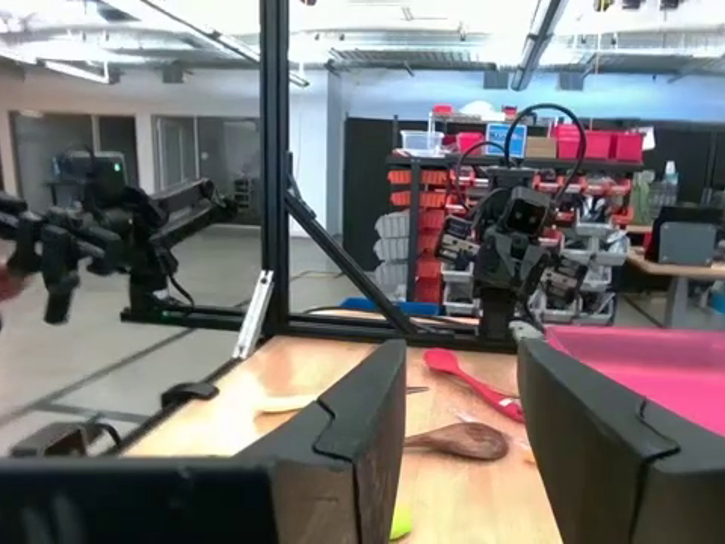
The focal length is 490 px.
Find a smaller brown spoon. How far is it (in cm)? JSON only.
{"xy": [468, 440], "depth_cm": 48.9}
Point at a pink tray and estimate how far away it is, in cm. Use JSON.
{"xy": [724, 392], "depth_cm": 50.6}
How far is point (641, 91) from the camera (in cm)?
454.8
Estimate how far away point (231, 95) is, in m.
4.828
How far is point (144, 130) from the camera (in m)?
4.864
